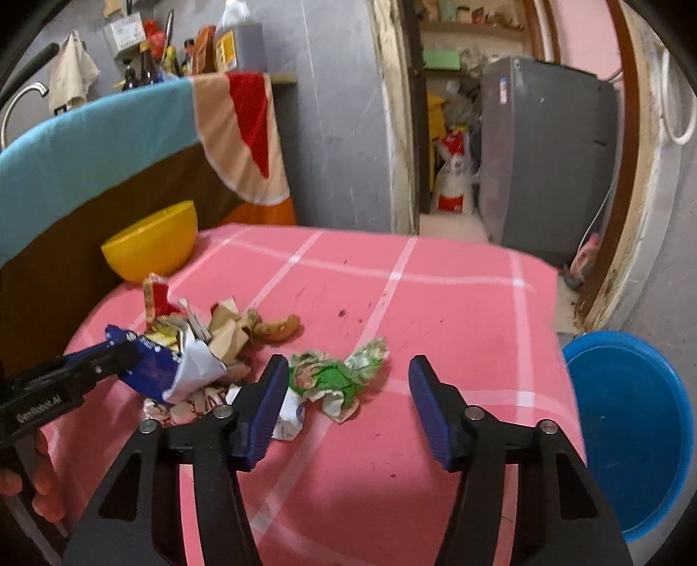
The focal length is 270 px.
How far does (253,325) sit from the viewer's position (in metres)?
0.187

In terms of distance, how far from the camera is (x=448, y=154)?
1244 mm

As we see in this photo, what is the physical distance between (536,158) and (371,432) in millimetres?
1022

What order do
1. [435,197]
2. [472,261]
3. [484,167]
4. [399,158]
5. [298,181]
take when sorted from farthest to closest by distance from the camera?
[435,197], [484,167], [298,181], [399,158], [472,261]

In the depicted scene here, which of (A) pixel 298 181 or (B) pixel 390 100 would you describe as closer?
(B) pixel 390 100

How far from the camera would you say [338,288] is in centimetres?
22.7

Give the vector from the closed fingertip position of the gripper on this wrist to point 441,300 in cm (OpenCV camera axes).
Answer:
(7.1, -2.9, 6.5)

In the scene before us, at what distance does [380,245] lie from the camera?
0.893 feet

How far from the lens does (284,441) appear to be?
0.125 metres

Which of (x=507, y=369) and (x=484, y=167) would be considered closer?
(x=507, y=369)

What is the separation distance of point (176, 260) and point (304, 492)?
10.88 inches

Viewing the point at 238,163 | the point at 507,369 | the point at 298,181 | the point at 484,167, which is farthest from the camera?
the point at 484,167

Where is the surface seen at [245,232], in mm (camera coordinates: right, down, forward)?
(-130, -75, 326)

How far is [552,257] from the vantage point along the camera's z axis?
35.06 inches

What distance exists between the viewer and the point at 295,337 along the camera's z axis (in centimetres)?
18.9

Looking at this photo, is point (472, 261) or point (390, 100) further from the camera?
point (390, 100)

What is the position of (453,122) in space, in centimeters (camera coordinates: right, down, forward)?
(60.4, -94.0, 120.0)

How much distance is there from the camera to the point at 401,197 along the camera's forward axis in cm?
63.2

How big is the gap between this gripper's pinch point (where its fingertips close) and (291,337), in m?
0.073

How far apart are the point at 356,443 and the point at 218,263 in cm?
23.7

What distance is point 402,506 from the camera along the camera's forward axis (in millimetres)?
88

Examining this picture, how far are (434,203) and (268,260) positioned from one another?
4.616ft

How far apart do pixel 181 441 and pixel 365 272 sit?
0.200 metres

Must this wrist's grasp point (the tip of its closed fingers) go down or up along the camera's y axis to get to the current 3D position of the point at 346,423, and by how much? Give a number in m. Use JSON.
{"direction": "down", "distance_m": 0.035}

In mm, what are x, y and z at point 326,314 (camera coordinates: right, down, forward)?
(-15, 18, 204)

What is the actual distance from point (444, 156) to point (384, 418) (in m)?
1.488

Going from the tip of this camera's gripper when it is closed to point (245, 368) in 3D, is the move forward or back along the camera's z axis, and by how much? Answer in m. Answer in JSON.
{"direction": "forward", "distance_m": 0.025}
